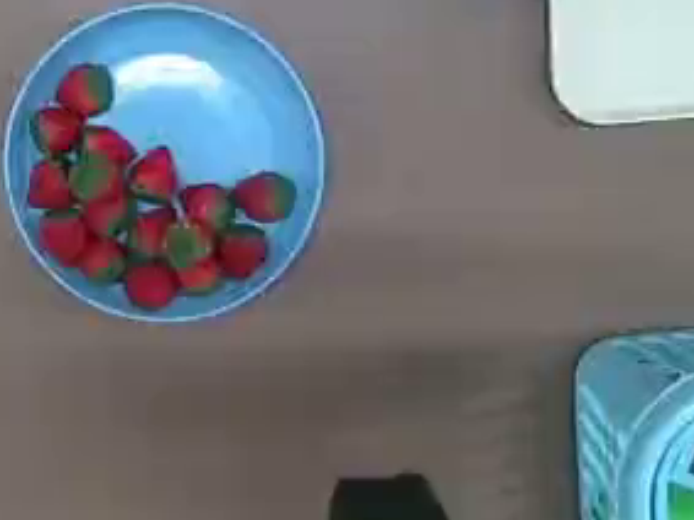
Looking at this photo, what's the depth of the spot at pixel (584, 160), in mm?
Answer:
Around 629 mm.
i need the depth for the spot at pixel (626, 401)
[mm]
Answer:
About 564 mm.
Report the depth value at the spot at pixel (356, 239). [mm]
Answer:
Looks like 623 mm.
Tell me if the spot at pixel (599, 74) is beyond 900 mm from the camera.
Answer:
No
